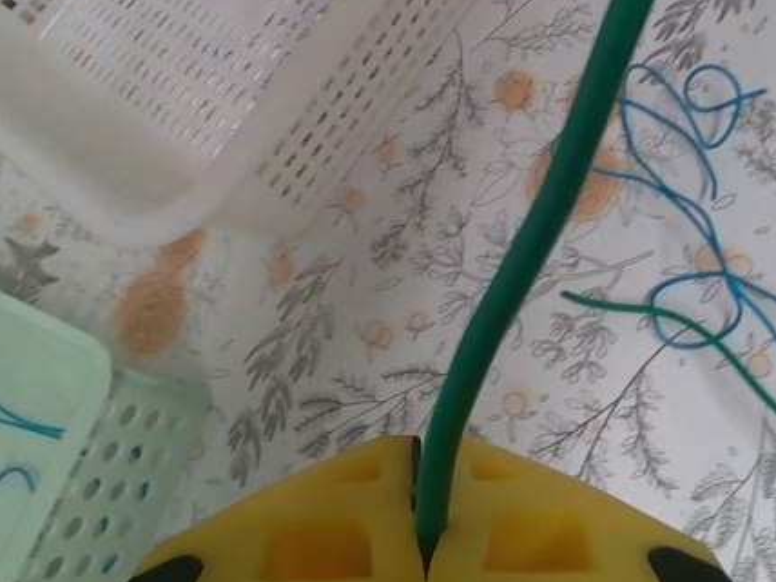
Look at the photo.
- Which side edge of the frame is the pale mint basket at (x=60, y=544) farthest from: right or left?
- Right
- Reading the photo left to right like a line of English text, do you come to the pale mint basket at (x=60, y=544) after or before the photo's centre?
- Before
